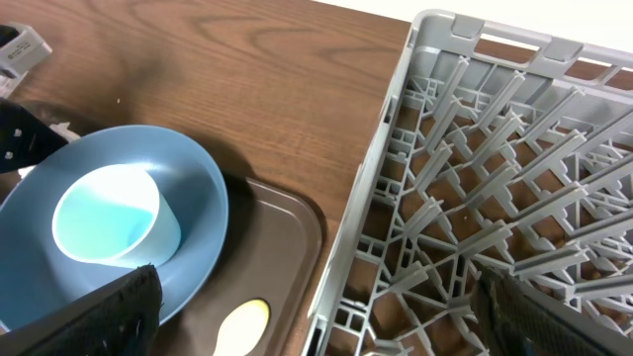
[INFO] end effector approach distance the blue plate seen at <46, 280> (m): 0.148
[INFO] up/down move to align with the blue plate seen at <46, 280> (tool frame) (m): 0.133 down
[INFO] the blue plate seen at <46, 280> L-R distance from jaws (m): 0.241 to the left
